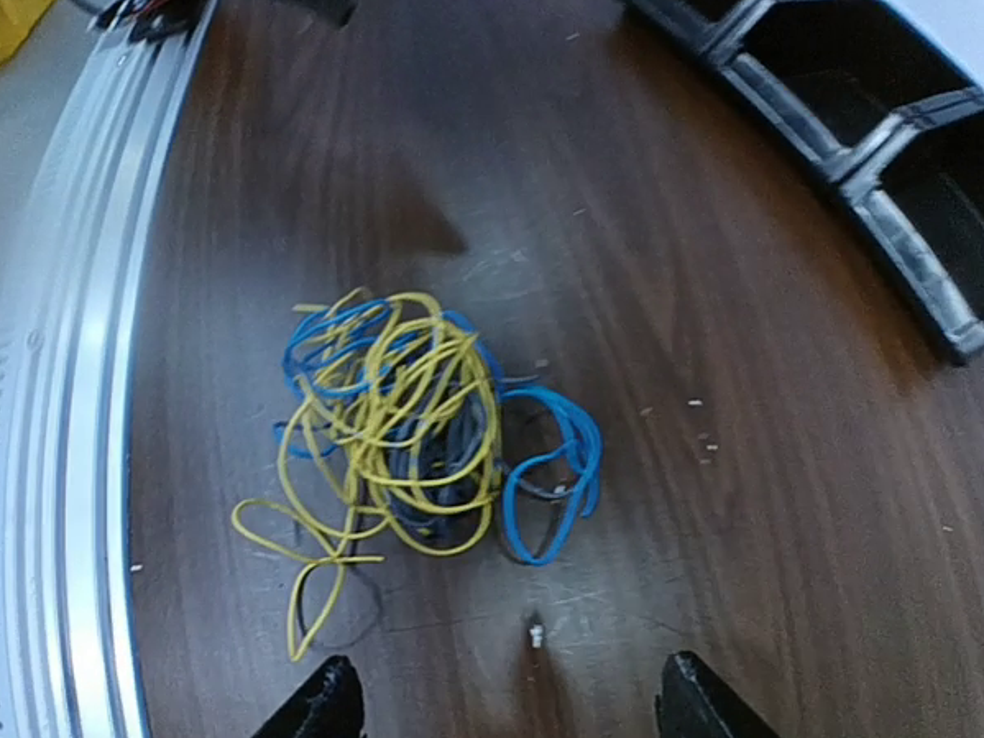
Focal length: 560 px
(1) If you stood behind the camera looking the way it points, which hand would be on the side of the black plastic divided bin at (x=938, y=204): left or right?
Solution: right
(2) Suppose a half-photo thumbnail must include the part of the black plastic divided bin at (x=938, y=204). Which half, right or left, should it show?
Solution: right
